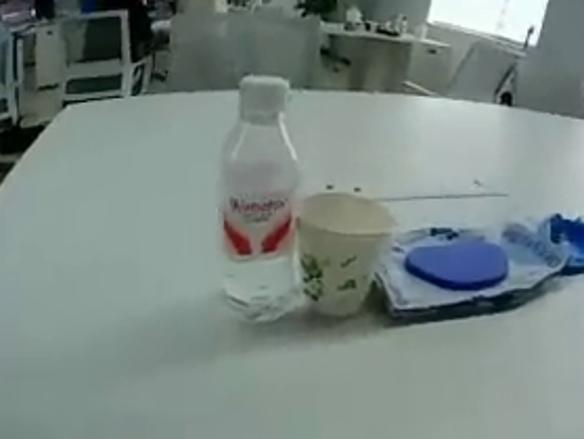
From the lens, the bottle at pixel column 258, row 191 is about 11.0 inches away.
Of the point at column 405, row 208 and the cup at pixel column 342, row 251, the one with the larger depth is the point at column 405, row 208.
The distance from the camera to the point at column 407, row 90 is 90.6 inches.
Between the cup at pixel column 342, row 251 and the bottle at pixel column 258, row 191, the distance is 2.9 inches.
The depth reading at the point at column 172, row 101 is 36.8 inches.
